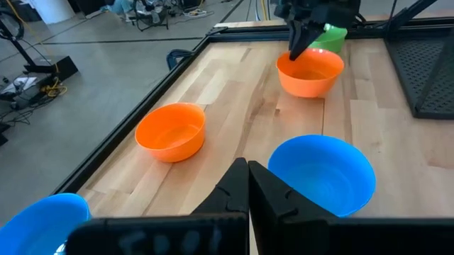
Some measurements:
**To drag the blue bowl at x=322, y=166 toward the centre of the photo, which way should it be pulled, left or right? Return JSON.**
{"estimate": "left"}

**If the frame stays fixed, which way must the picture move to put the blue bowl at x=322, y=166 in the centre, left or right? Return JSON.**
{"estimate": "left"}

